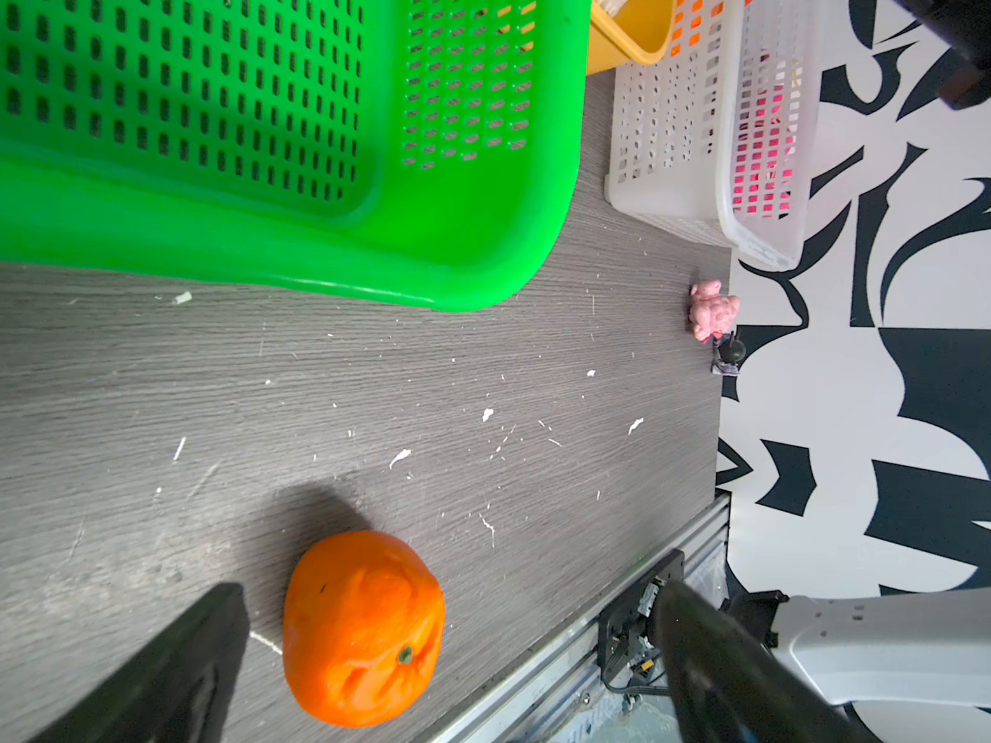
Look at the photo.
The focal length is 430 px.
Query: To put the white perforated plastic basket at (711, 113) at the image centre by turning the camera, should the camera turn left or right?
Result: right
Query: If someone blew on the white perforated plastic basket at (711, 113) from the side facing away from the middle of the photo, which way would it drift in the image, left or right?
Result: left
